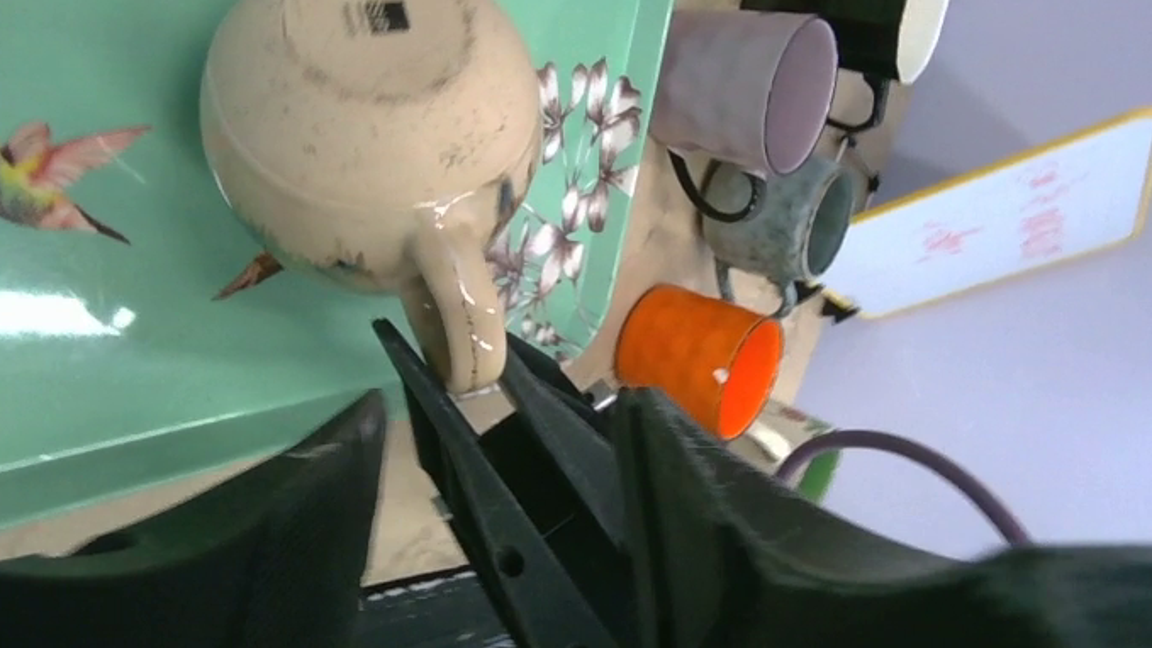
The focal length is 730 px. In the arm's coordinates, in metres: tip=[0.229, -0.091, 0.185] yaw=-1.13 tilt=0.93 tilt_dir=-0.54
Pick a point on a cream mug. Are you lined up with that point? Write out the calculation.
Cream mug: at (372, 89)
Where the gripper would land if lowered vertically: (172, 234)
Error right in the image: about 0.019 m
Error up in the image: about 0.055 m
Image right, in the arm's axes = (cos(yaw), sin(yaw)) = (cos(-1.13), sin(-1.13)) = (0.427, -0.904)
Image up, in the arm's axes = (-sin(yaw), cos(yaw)) = (0.904, 0.427)
Move = error right * image right + error up * image up = 0.019 * (0.427, -0.904) + 0.055 * (0.904, 0.427) = (0.058, 0.006) m
Target = tip + move = (0.229, -0.091) + (0.058, 0.006) = (0.287, -0.085) m
Distance to move = sqrt(0.058^2 + 0.006^2) = 0.058 m
Lined up (within 0.02 m)? 0.058 >= 0.02, so no
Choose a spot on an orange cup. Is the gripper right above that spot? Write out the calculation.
Orange cup: at (701, 348)
Where the gripper would land if lowered vertically: (172, 234)
Error right in the image: about 0.285 m
Error up in the image: about -0.131 m
Image right, in the arm's axes = (cos(yaw), sin(yaw)) = (cos(-1.13), sin(-1.13)) = (0.427, -0.904)
Image up, in the arm's axes = (-sin(yaw), cos(yaw)) = (0.904, 0.427)
Move = error right * image right + error up * image up = 0.285 * (0.427, -0.904) + (-0.131) * (0.904, 0.427) = (0.003, -0.314) m
Target = tip + move = (0.229, -0.091) + (0.003, -0.314) = (0.232, -0.405) m
Distance to move = sqrt(0.003^2 + (-0.314)^2) = 0.314 m
Lined up (within 0.02 m)? 0.314 >= 0.02, so no
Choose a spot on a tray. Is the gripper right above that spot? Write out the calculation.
Tray: at (51, 377)
Where the gripper would land if lowered vertically: (172, 234)
Error right in the image: about -0.044 m
Error up in the image: about -0.039 m
Image right, in the arm's axes = (cos(yaw), sin(yaw)) = (cos(-1.13), sin(-1.13)) = (0.427, -0.904)
Image up, in the arm's axes = (-sin(yaw), cos(yaw)) = (0.904, 0.427)
Move = error right * image right + error up * image up = -0.044 * (0.427, -0.904) + (-0.039) * (0.904, 0.427) = (-0.054, 0.023) m
Target = tip + move = (0.229, -0.091) + (-0.054, 0.023) = (0.175, -0.068) m
Distance to move = sqrt((-0.054)^2 + 0.023^2) = 0.059 m
Lined up (within 0.02 m)? 0.059 >= 0.02, so no
